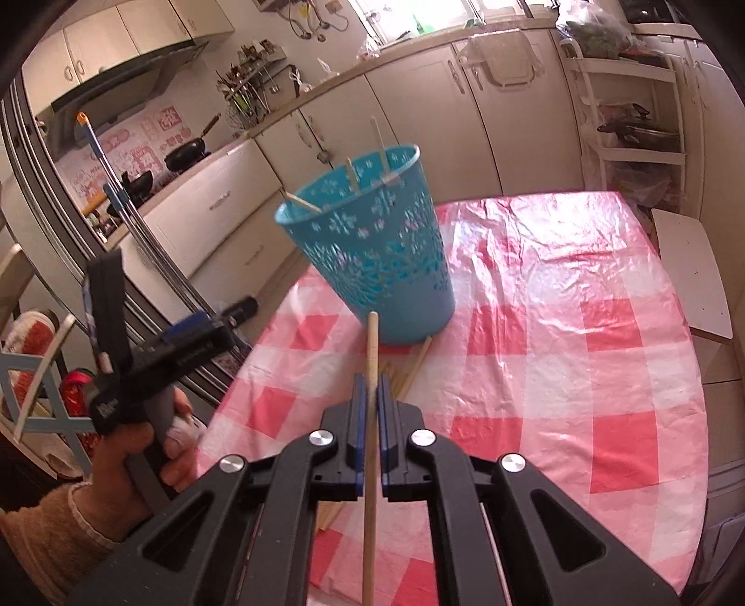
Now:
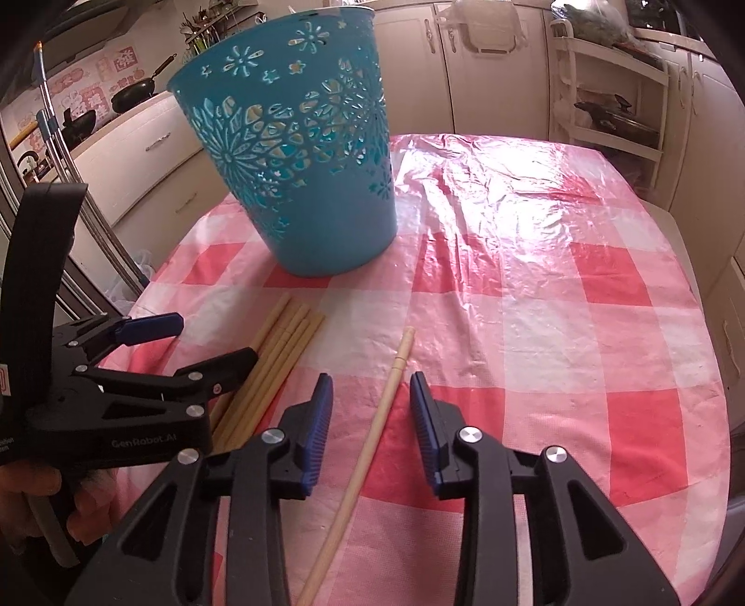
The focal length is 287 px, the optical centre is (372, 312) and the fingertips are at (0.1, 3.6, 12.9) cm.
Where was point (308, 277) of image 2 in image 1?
[394, 345]
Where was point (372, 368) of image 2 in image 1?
[442, 408]
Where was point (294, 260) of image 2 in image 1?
[384, 336]
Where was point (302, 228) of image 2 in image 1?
[391, 318]
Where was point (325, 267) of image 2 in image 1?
[406, 338]
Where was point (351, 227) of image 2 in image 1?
[423, 314]
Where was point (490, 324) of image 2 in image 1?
[517, 375]
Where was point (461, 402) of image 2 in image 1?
[495, 427]
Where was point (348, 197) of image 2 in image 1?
[420, 297]
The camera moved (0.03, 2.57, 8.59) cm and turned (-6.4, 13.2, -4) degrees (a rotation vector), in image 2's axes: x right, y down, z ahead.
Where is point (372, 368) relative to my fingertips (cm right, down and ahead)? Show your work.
Match in image 1: (442, 408)
Lens distortion: small
Corrected for the turn = (442, 408) rotated by (6.4, -13.2, 4) degrees = (368, 374)
Disparity in y = 374 - 368 = 6 px, too small to triangulate
Depth by eye ≈ 14.0 cm
Right of the camera = (x - centre x) · depth / focal length = (372 - 372) · 14.0 / 287 = 0.0 cm
Down from the camera = (y - centre y) · depth / focal length = (368 - 312) · 14.0 / 287 = 2.7 cm
Offset = (right, down, depth) - fingertips = (0.0, 2.7, 14.0) - (0.1, 3.6, 12.9) = (-0.1, -0.9, 1.1) cm
If I closed now, would that point be between the fingertips? maybe
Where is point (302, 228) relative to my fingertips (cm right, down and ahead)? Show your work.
Match in image 1: (391, 318)
Lens distortion: too large to triangulate
Depth by eye ≈ 15.7 cm
Right of the camera ≈ -4.0 cm
Down from the camera ≈ -4.8 cm
Offset = (right, down, depth) - fingertips = (-4.0, -4.8, 15.7) - (0.1, 3.6, 12.9) = (-4.1, -8.4, 2.8) cm
If I closed now, would that point be between the fingertips? no
